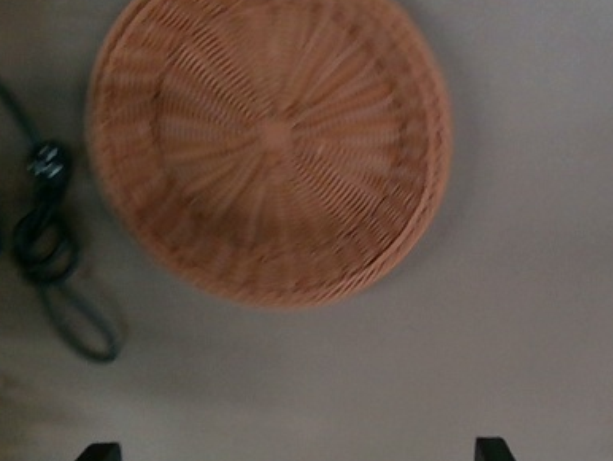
- Of the two, the spot at pixel (493, 293) and the spot at pixel (69, 396), which one is farther back? Answer in a sentence.
- Comparing the spot at pixel (69, 396) and the spot at pixel (493, 293), the more distant object is the spot at pixel (69, 396).
- i need the depth for the spot at pixel (70, 449)
(in meters) Answer in a sentence.
- The distance from the camera to the spot at pixel (70, 449) comes out to 0.712 m.
- Given 0.4 m, is the spot at pixel (501, 375) nearer the camera than that?
- no
- Which is nearer to us in this shot, the spot at pixel (30, 455) or the spot at pixel (596, 304)? Answer in a sentence.
- In this photo, of the spot at pixel (30, 455) and the spot at pixel (596, 304), the one closer to the camera is the spot at pixel (596, 304).
- How far back from the lens is the spot at pixel (326, 118), in meters? Answer in a sentence.
- The distance from the camera to the spot at pixel (326, 118) comes out to 0.530 m.
- How far is the spot at pixel (493, 293) from the spot at pixel (326, 118), in meters? Answer in a sentence.
- The 3D distance between the spot at pixel (493, 293) and the spot at pixel (326, 118) comes to 0.228 m.
